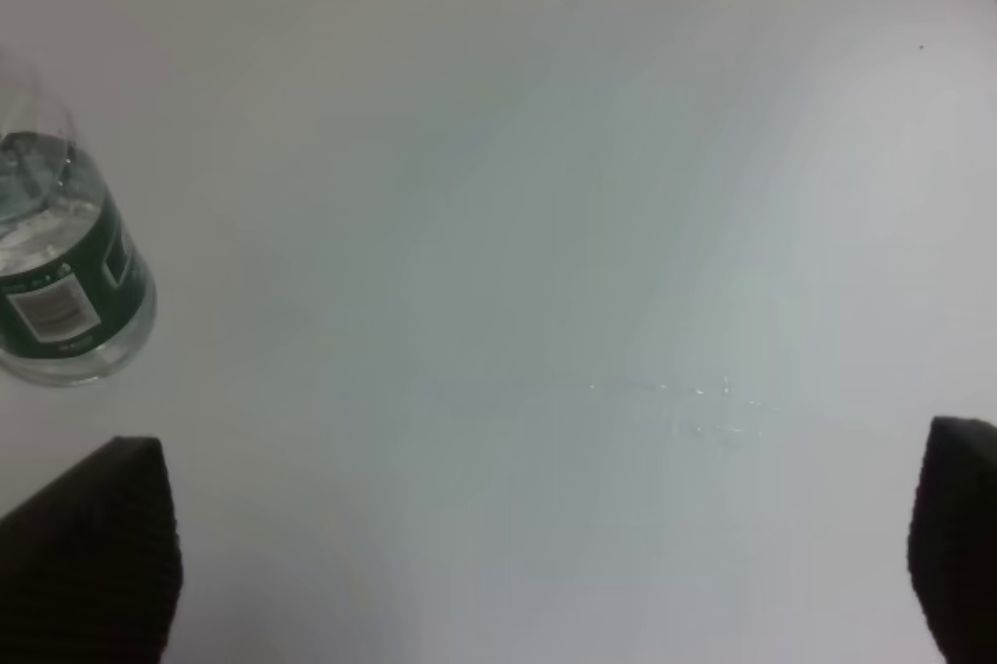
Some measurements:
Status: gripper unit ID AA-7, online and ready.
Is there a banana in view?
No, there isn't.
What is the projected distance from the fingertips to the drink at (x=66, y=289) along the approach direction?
About 20.2 centimetres along the axis.
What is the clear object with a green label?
It is a clear plastic bottle.
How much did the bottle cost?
I can't tell the bottle's price from the photo.
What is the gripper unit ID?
The gripper unit ID is AA-7.
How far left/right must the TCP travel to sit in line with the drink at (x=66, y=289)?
From here, 14.5 centimetres to the left.
